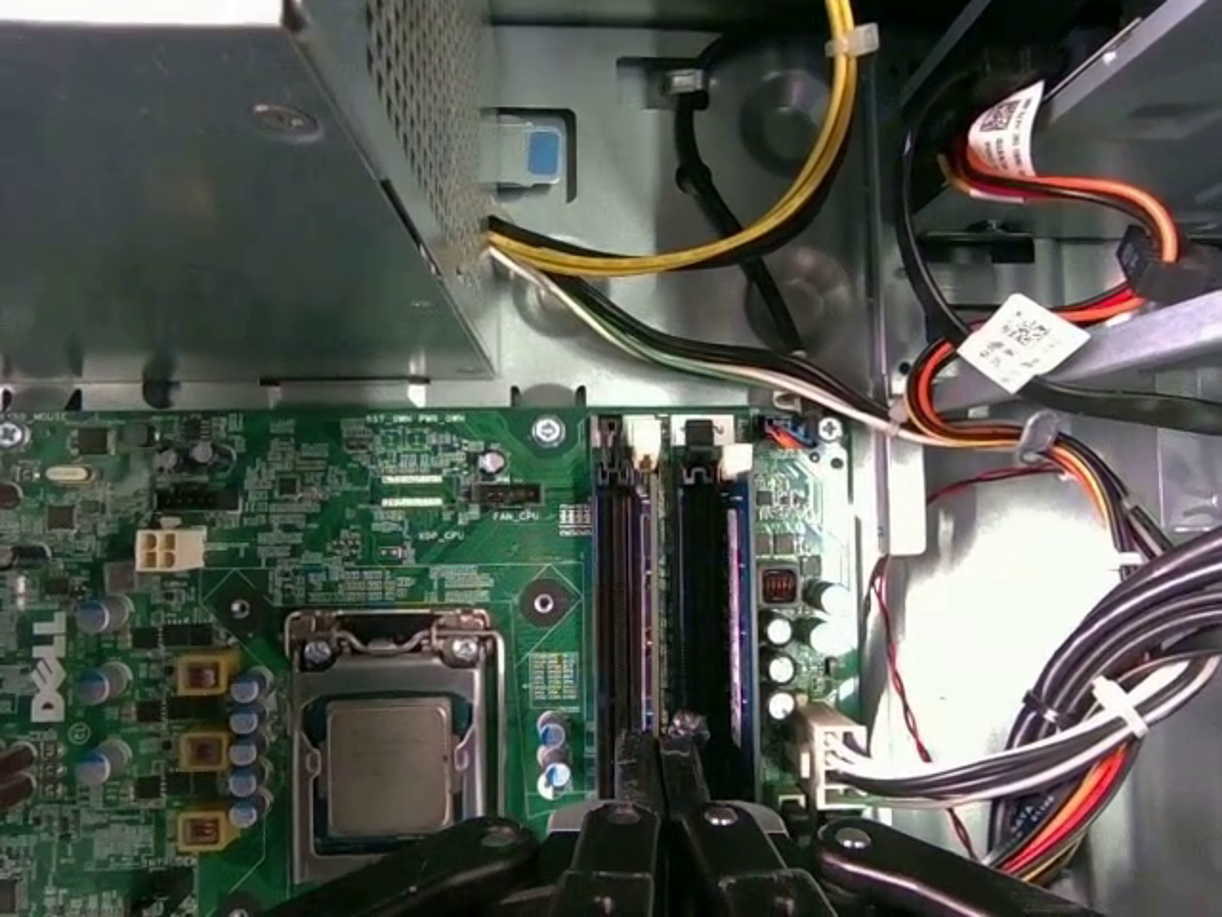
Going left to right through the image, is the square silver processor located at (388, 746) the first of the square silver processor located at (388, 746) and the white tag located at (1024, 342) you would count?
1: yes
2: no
1: yes

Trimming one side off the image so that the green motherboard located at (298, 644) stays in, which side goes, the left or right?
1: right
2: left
1: right

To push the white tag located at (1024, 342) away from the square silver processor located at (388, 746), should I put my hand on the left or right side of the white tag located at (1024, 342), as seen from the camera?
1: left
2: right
1: left

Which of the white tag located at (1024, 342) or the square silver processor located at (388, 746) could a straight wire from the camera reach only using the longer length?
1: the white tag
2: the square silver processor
2: the square silver processor

